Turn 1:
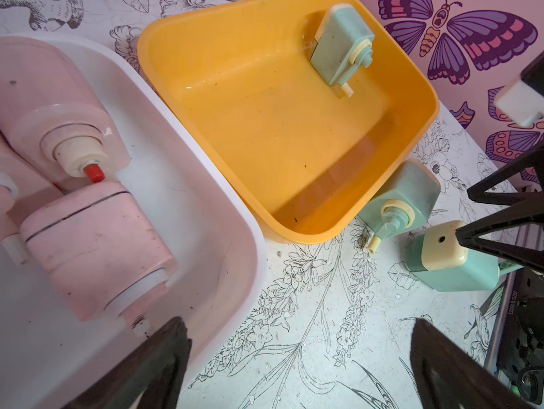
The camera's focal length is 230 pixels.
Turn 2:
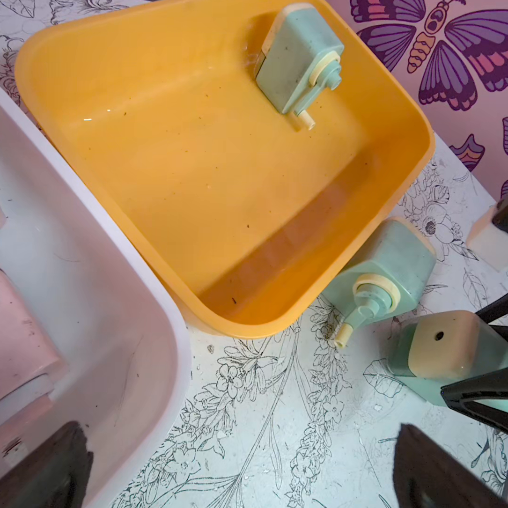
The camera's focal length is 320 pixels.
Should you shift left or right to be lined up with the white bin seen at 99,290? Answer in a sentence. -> To bring the tool in line with the white bin seen at 99,290, nudge it left.
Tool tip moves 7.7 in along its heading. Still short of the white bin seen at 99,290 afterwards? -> No
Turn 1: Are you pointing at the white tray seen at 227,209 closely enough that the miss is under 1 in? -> No
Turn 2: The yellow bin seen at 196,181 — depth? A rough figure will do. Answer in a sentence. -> The distance between the camera and the yellow bin seen at 196,181 comes out to 11 in.
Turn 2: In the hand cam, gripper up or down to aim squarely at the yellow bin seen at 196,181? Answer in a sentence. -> For the fingers to point right at the yellow bin seen at 196,181, the wrist-cam view says move up.
